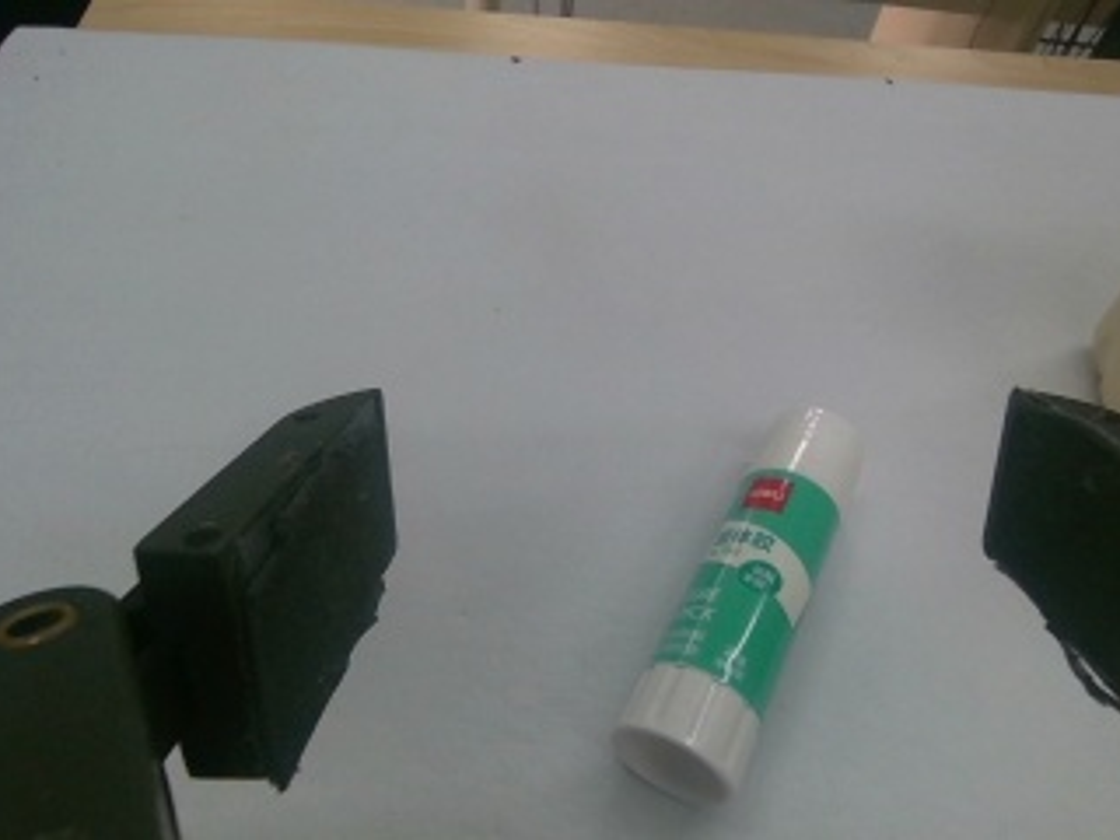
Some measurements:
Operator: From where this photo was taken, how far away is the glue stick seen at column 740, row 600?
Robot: I'd estimate 0.154m.
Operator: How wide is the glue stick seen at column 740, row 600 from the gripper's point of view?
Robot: Close to 0.024m.
